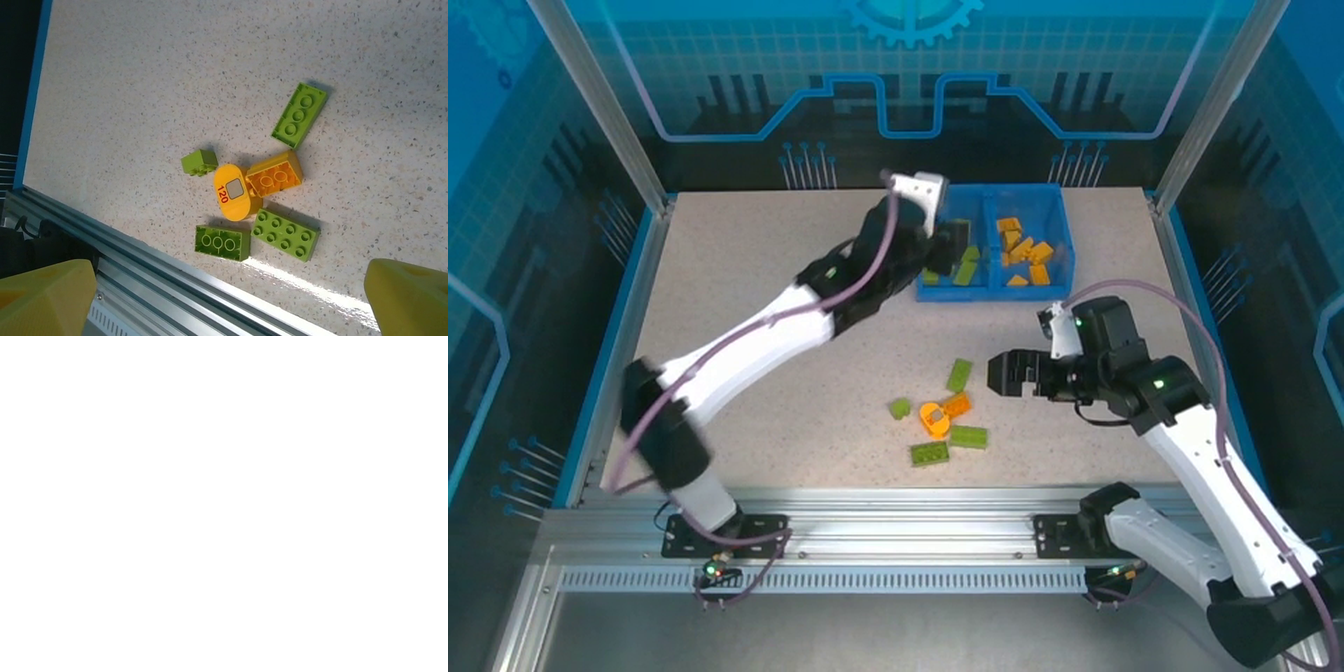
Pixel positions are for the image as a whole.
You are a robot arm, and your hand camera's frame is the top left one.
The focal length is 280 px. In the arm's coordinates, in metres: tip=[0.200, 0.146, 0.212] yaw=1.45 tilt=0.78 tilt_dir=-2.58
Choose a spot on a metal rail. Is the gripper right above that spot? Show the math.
Metal rail: pixel (140, 280)
Going straight down, the gripper lands at: (339, 226)
Gap right in the picture ≈ -0.286 m
Gap up in the picture ≈ -0.090 m
Picture right, in the arm's axes = (cos(yaw), sin(yaw)) = (cos(1.45), sin(1.45)) = (0.121, 0.993)
Picture up, in the arm's axes = (-sin(yaw), cos(yaw)) = (-0.993, 0.121)
Move = gap right · picture right + gap up · picture up = -0.286 · (0.121, 0.993) + (-0.090) · (-0.993, 0.121) = (0.055, -0.295) m
Goal = tip + move = (0.200, 0.146) + (0.055, -0.295) = (0.255, -0.149) m
Length of the move = √(0.055² + (-0.295)²) = 0.300 m
Lined up (within 0.02 m)? 0.300 ≥ 0.02, so no
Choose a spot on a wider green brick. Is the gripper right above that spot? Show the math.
Wider green brick: pixel (286, 234)
Going straight down, the gripper lands at: (339, 226)
Gap right in the picture ≈ -0.048 m
Gap up in the picture ≈ -0.009 m
Picture right, in the arm's axes = (cos(yaw), sin(yaw)) = (cos(1.45), sin(1.45)) = (0.121, 0.993)
Picture up, in the arm's axes = (-sin(yaw), cos(yaw)) = (-0.993, 0.121)
Move = gap right · picture right + gap up · picture up = -0.048 · (0.121, 0.993) + (-0.009) · (-0.993, 0.121) = (0.003, -0.049) m
Goal = tip + move = (0.200, 0.146) + (0.003, -0.049) = (0.203, 0.097) m
Length of the move = √(0.003² + (-0.049)²) = 0.049 m
Lined up (within 0.02 m)? 0.049 ≥ 0.02, so no
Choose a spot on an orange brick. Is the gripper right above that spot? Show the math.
Orange brick: pixel (274, 176)
Going straight down, the gripper lands at: (339, 226)
Gap right in the picture ≈ -0.054 m
Gap up in the picture ≈ 0.049 m
Picture right, in the arm's axes = (cos(yaw), sin(yaw)) = (cos(1.45), sin(1.45)) = (0.121, 0.993)
Picture up, in the arm's axes = (-sin(yaw), cos(yaw)) = (-0.993, 0.121)
Move = gap right · picture right + gap up · picture up = -0.054 · (0.121, 0.993) + 0.049 · (-0.993, 0.121) = (-0.055, -0.048) m
Goal = tip + move = (0.200, 0.146) + (-0.055, -0.048) = (0.145, 0.098) m
Length of the move = √((-0.055)² + (-0.048)²) = 0.073 m
Lined up (within 0.02 m)? 0.073 ≥ 0.02, so no
